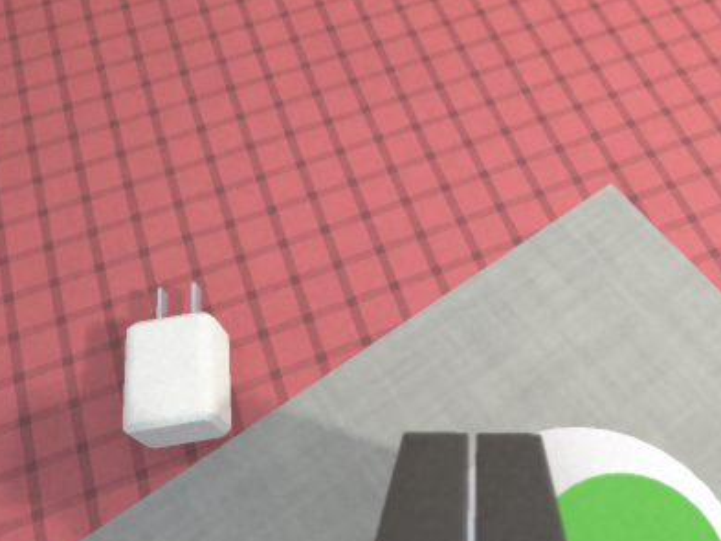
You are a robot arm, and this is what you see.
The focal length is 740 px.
The estimated depth of the surface at column 439, row 186 from the camera is 319 millimeters.
The estimated depth of the surface at column 66, row 211 from the camera is 339 millimeters.
The estimated depth of the plug at pixel column 177, row 376 from the camera is 266 millimeters.
The estimated depth of the surface at column 718, row 160 from the camera is 306 millimeters.
The estimated depth of the surface at column 57, row 419 from the camera is 295 millimeters.
